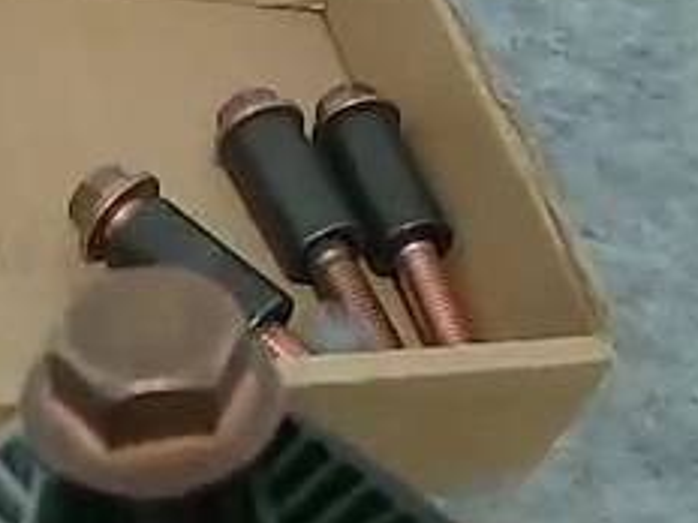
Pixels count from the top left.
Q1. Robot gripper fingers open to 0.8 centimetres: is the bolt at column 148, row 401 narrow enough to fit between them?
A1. No.

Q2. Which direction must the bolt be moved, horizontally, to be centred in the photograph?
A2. Right.

